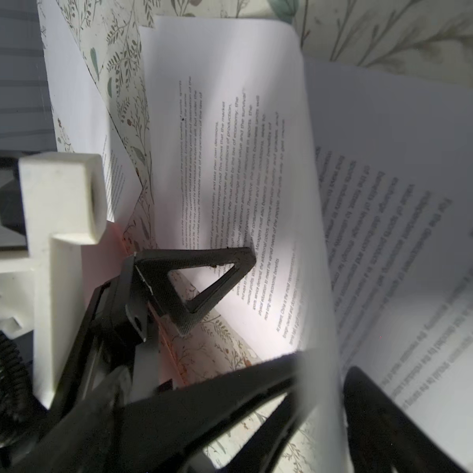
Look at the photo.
> Along the line the hand is pointing, how far ahead of the fingertips does the printed page at pixel column 235, row 186 lie?
11.7cm
> I need to point straight at the printed page at pixel column 235, row 186. How much left/right, how much up/down?
left: 0.1cm, up: 3.0cm
